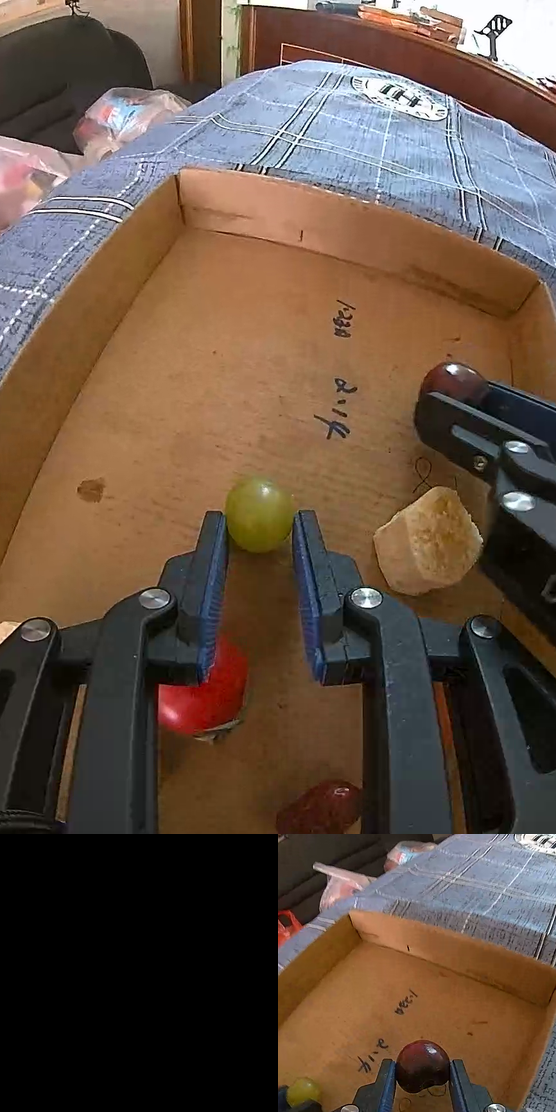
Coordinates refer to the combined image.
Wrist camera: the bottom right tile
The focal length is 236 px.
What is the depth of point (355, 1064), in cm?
15.7
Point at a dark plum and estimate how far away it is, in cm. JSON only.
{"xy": [422, 1066], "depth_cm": 11.4}
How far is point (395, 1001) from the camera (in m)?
0.18
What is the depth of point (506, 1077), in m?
0.13
